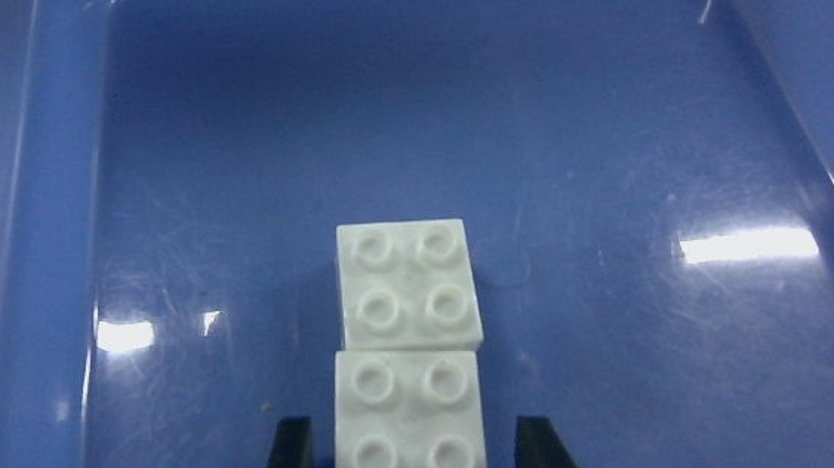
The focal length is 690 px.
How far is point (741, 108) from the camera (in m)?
0.220
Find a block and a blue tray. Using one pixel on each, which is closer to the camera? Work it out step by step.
Block: pixel (408, 419), depth ~ 14.8 cm
Blue tray: pixel (569, 54), depth ~ 22.8 cm
Comparison: 14.8 < 22.8
Answer: block
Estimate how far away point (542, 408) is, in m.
0.170
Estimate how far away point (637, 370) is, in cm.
17.5
